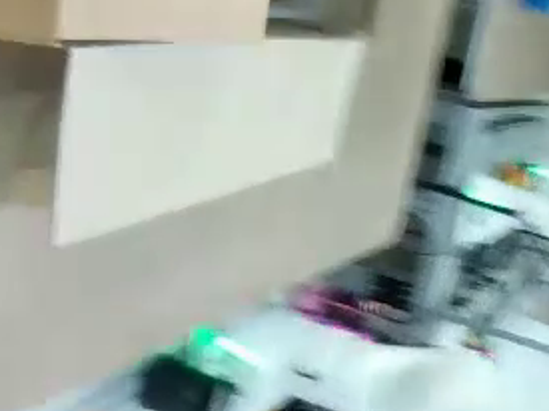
The estimated depth of point (428, 330) from the camera is 2026 millimetres.
Ranking point (264, 298) and point (218, 72) by depth, the farther comes out as point (264, 298).
In this image, point (520, 156) is behind point (368, 162) by roughly 1254 millimetres.
Between point (512, 2) and point (240, 122), the greater distance from the camera belongs to point (512, 2).
